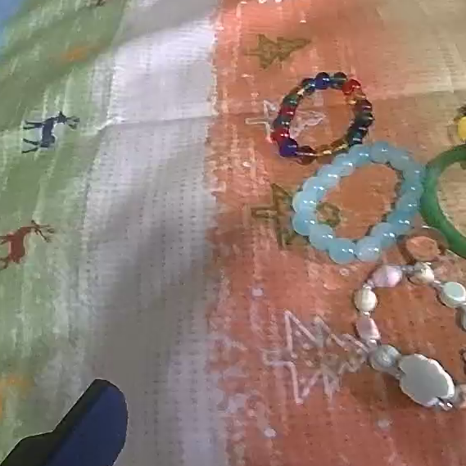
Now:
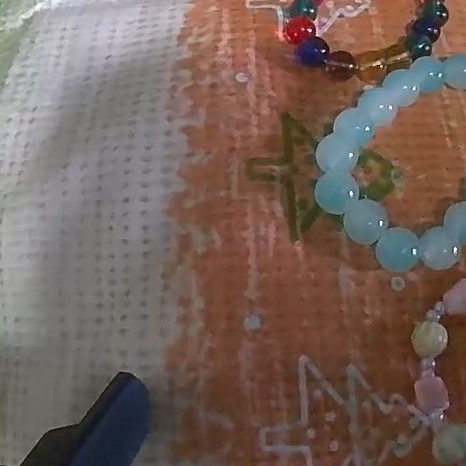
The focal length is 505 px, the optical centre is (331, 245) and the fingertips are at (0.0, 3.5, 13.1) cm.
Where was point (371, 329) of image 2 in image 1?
[328, 296]
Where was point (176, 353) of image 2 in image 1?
[211, 308]
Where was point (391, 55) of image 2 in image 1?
[336, 146]
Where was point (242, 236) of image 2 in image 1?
[251, 246]
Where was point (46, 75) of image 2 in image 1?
[120, 165]
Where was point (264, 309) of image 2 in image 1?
[264, 285]
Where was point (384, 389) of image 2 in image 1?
[339, 331]
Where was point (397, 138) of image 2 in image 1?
[342, 194]
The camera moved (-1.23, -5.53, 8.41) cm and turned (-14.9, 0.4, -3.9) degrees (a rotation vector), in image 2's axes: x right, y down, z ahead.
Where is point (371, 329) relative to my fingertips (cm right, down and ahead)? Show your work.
In image 1: (328, 296)
Lens distortion: small
With the camera's turn undone = (328, 296) rotated by (14.9, -0.4, 3.9) degrees = (325, 163)
Disparity in y = 163 - 329 = -166 px
Pixels from centre = 163 - 245 = -82 px
Depth = (focal length · move down - pixels from centre · move ahead) / disparity = (505 · (-5.53) - (-82) · 8.41) / (-166) = (-2792.65 - (-689.62)) / (-166) = -2103.03 / (-166) = 12.7 cm
Right of the camera = (x - centre x) · depth / focal length = (371 - 331) · 12.7 / 505 = 1.0 cm
Down from the camera = (y - centre y) · depth / focal length = (329 - 245) · 12.7 / 505 = 2.1 cm
From the fingertips = (right, down, depth) - fingertips = (1.0, 2.1, 12.7) - (0.0, 3.5, 13.1) = (1.0, -1.4, -0.4) cm
Would the fingertips close on that exact spot? maybe
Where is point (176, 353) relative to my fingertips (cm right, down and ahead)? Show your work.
In image 1: (211, 308)
Lens distortion: large, but it mostly cancels out here
With the camera's turn undone = (211, 308) rotated by (14.9, -0.4, 3.9) degrees = (207, 167)
Disparity in y = 167 - 353 = -186 px
Pixels from centre = 167 - 245 = -78 px
Depth = (focal length · move down - pixels from centre · move ahead) / disparity = (505 · (-5.53) - (-78) · 8.41) / (-186) = (-2792.65 - (-655.98)) / (-186) = -2136.67 / (-186) = 11.5 cm
Right of the camera ≈ -3.7 cm
Down from the camera ≈ 2.6 cm
From the fingertips = (right, down, depth) - fingertips = (-3.7, 2.6, 11.5) - (0.0, 3.5, 13.1) = (-3.7, -0.9, -1.6) cm
Would the fingertips close on that exact spot? maybe
